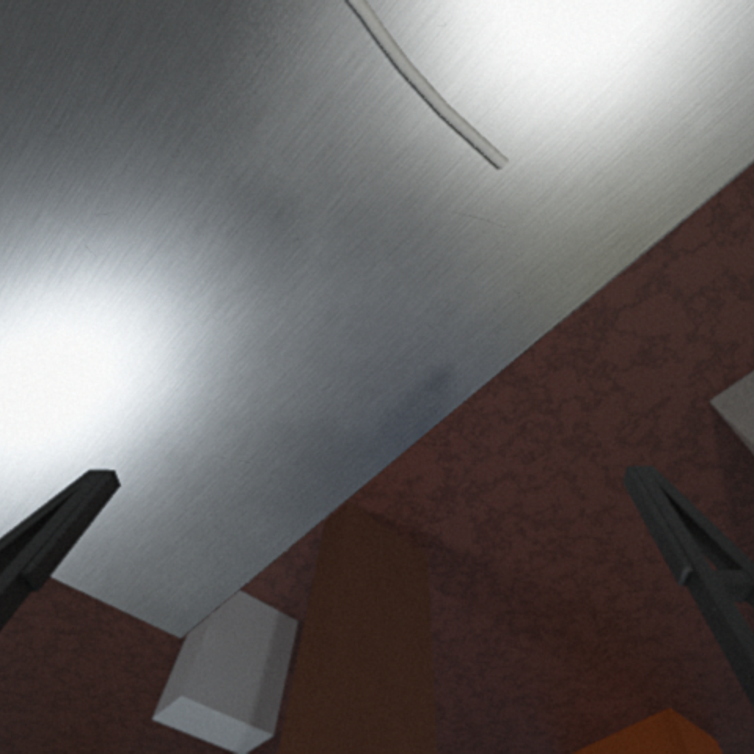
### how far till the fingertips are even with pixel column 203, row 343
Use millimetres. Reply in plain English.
In the pointing direction, the distance still to close between the jaws and pixel column 203, row 343 is 106 millimetres.

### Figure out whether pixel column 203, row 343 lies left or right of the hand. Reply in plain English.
Pixel column 203, row 343 is positioned to the gripper's left.

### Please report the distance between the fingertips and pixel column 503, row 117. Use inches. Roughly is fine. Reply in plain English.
Measured at the fingertips, my distance to pixel column 503, row 117 is 5 inches.

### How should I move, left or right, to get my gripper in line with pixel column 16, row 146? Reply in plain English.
With the gripper as reference, pixel column 16, row 146 sits to the left.

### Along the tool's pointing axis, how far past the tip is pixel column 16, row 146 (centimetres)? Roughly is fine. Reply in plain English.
Along the tool axis, pixel column 16, row 146 sits beyond the tool tip by 11 centimetres.

